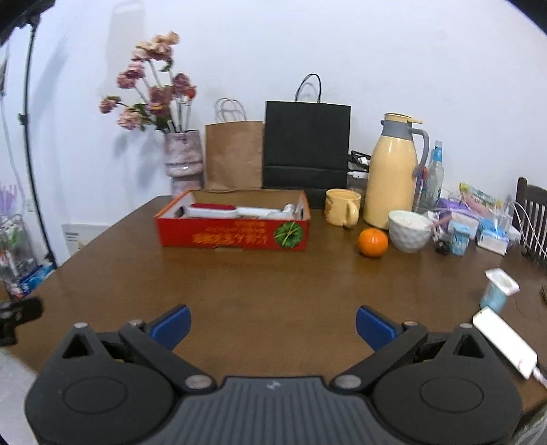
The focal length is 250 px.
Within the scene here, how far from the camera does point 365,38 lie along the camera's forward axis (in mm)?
591

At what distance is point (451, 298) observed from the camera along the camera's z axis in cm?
38.1

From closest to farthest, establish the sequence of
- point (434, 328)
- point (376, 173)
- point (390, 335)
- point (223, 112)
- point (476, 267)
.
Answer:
point (390, 335) → point (434, 328) → point (476, 267) → point (376, 173) → point (223, 112)

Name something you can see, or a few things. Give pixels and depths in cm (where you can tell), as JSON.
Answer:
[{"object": "cream thermos", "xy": [393, 171], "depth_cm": 57.2}, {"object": "small cup", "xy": [497, 289]}, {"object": "white phone", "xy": [504, 347]}, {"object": "black bag", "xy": [306, 144], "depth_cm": 69.6}, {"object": "brown wooden table", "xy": [274, 291], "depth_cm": 41.1}, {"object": "red cardboard box", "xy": [232, 233], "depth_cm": 51.3}]

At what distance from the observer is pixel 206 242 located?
1.731ft

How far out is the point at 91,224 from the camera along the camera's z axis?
1.057 meters

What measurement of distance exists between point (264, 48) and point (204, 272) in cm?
73.9

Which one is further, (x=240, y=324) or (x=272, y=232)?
(x=272, y=232)

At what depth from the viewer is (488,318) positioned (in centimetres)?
30.6

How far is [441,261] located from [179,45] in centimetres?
107.3

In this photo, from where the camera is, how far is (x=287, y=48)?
0.648m

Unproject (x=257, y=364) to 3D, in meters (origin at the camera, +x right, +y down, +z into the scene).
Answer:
(-0.021, 0.140, 0.282)

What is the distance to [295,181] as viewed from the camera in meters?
0.748

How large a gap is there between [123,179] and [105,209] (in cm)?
20.6

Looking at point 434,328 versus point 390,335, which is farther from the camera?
point 434,328

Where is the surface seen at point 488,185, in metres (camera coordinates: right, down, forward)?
(0.876, -0.255, 0.745)

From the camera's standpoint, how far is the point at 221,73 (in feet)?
2.321

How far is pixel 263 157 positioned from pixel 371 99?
41.8cm
